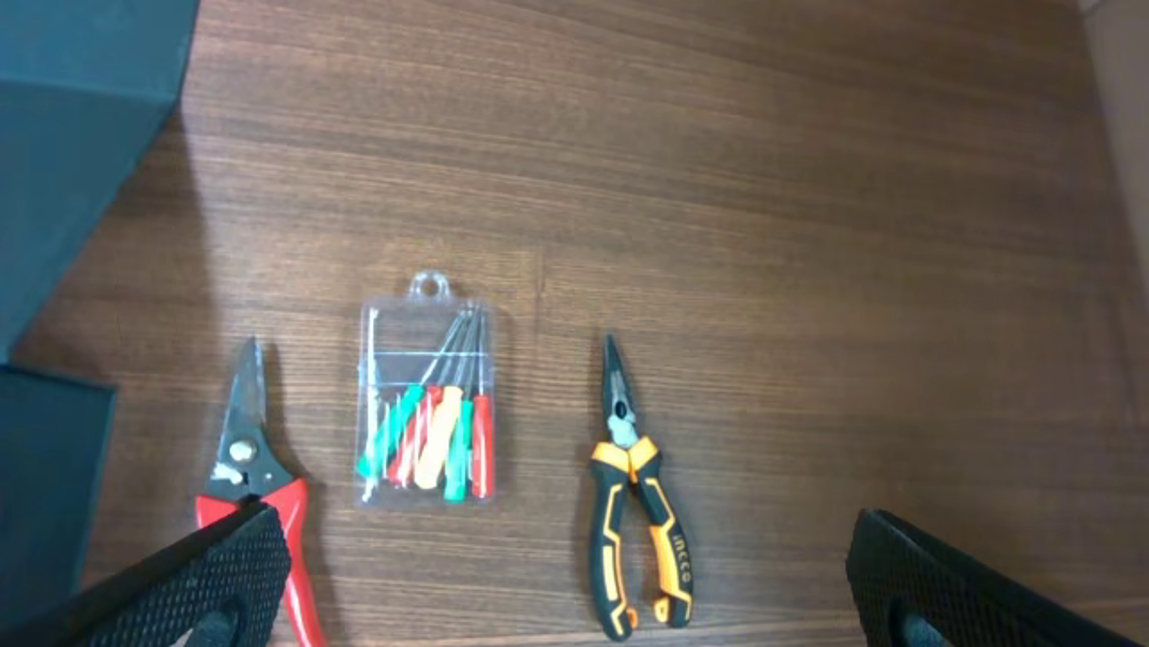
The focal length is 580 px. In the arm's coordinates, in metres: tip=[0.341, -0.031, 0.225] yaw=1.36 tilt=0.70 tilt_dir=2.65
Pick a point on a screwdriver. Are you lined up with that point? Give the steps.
Screwdriver: pixel (433, 457)
Where the gripper would land, going straight down: (471, 485)
Gap right in the image ~ -0.020 m
Gap up in the image ~ 0.014 m
Image right, in the arm's axes = (cos(yaw), sin(yaw)) = (cos(1.36), sin(1.36)) = (0.209, 0.978)
Image up, in the arm's axes = (-sin(yaw), cos(yaw)) = (-0.978, 0.209)
Move = gap right * image right + gap up * image up = -0.020 * (0.209, 0.978) + 0.014 * (-0.978, 0.209) = (-0.018, -0.017) m
New position = tip + move = (0.341, -0.031) + (-0.018, -0.017) = (0.323, -0.048) m
Length of the move = sqrt((-0.018)**2 + (-0.017)**2) = 0.025 m
Lined up (within 0.02 m)? 0.025 >= 0.02, so no
